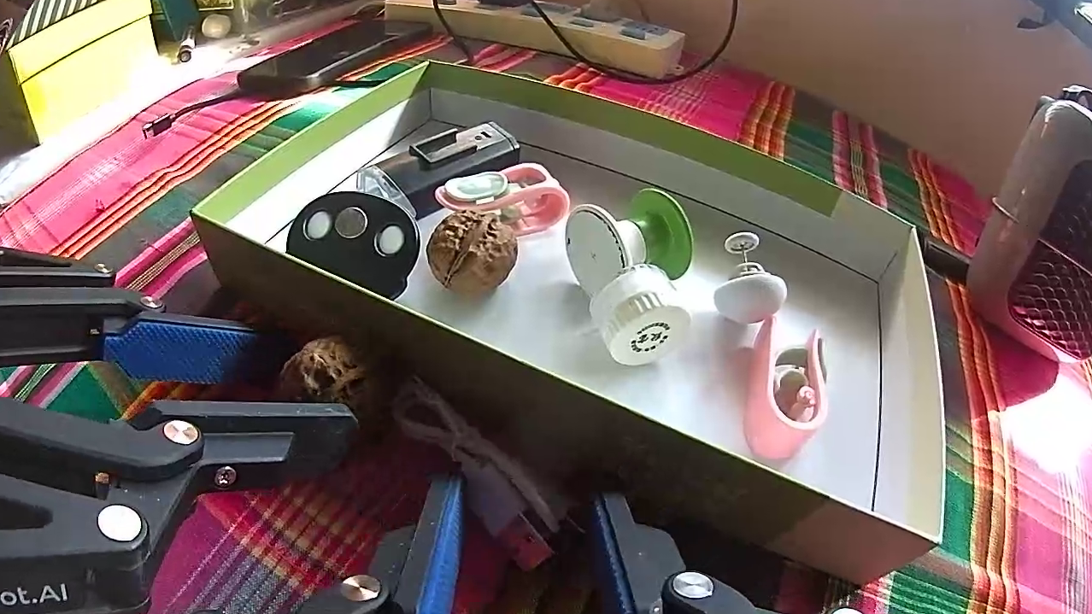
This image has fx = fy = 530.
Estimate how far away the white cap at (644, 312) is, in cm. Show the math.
Real size ≈ 2.5 cm
Opposite edges: (601, 337), (678, 294)
Size in the image = sqrt((678 - 601)^2 + (337 - 294)^2) = 88 px
Distance from the camera = focal length * real size / size in the image = 530 * 2.5 / 88 = 15.1 cm
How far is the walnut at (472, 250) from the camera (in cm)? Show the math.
Real size ≈ 2.8 cm
Opposite edges: (441, 282), (502, 221)
Size in the image = sqrt((502 - 441)^2 + (282 - 221)^2) = 86 px
Distance from the camera = focal length * real size / size in the image = 530 * 2.8 / 86 = 17.3 cm
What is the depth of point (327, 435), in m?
0.115
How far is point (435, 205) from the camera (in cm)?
19.8
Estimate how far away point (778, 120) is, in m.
0.317
